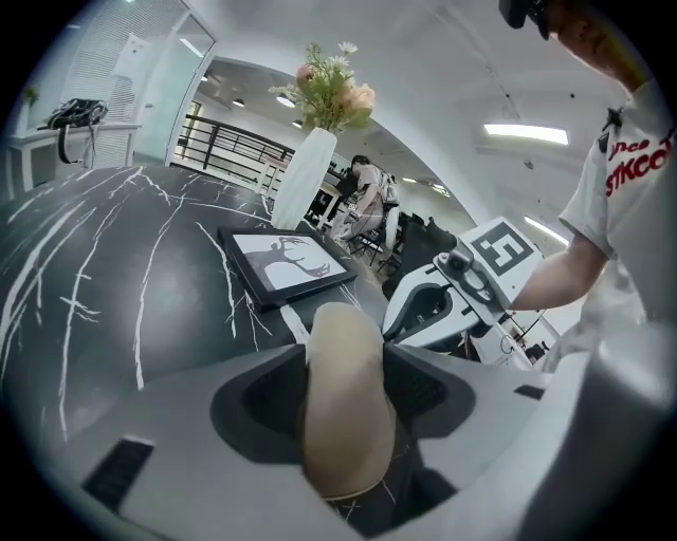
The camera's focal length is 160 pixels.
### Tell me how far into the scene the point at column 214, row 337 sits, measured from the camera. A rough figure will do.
11 cm

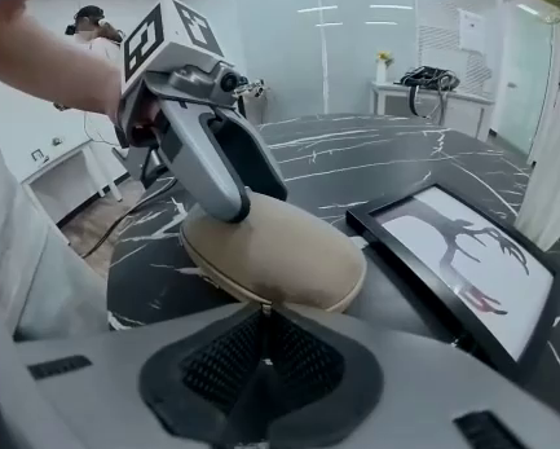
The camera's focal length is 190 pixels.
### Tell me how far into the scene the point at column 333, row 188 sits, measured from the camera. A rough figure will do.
26 cm

